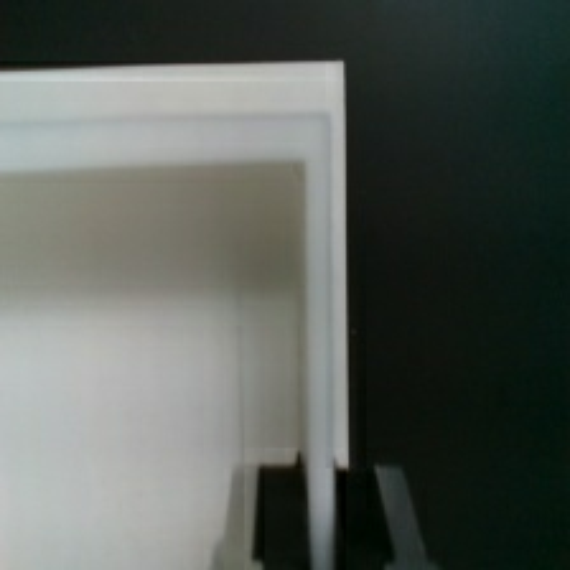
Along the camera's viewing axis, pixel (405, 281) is 0.19 metres out.
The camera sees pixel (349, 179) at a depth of 0.18 metres.
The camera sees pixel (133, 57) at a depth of 0.17 metres.
